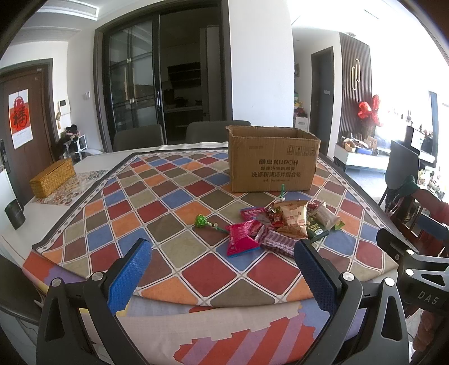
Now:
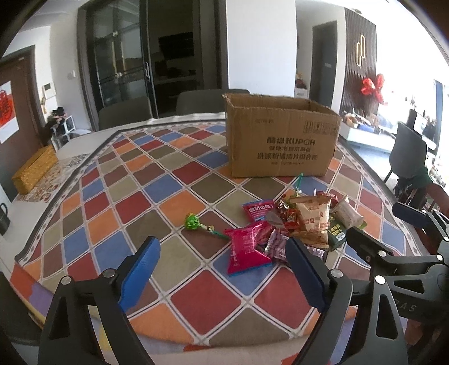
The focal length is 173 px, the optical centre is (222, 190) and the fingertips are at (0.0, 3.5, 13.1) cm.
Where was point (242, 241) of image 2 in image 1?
[237, 231]
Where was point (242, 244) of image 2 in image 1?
[237, 233]
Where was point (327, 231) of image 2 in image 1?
[305, 227]
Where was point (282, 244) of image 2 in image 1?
[269, 236]
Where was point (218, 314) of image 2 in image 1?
[218, 283]
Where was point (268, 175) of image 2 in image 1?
[261, 190]
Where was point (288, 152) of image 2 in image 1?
[276, 170]
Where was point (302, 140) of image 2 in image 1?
[287, 161]
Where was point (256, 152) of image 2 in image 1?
[250, 171]
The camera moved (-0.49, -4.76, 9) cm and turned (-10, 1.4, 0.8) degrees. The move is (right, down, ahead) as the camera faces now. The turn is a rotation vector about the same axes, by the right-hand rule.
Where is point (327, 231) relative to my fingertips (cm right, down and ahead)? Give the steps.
Match in image 1: (305, 227)
Lens distortion: too large to triangulate
Depth: about 22.0 cm
Right of the camera: about 15.8 cm
Down from the camera: about 6.1 cm
From the fingertips = (right, down, depth) - fingertips = (15.8, 6.1, 22.0) - (0.0, 3.5, 13.1) = (15.8, 2.6, 8.9) cm
Between the fingers? no
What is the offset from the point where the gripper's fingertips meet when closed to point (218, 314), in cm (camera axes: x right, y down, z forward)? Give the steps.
Match in image 1: (218, 283)
Lens distortion: too large to triangulate
Depth: about 16.5 cm
Right of the camera: about -0.4 cm
Down from the camera: about 14.5 cm
From the fingertips = (right, down, depth) - fingertips = (-0.4, 14.5, 16.5) - (0.0, 3.5, 13.1) = (-0.4, 11.0, 3.4) cm
Between the fingers? no
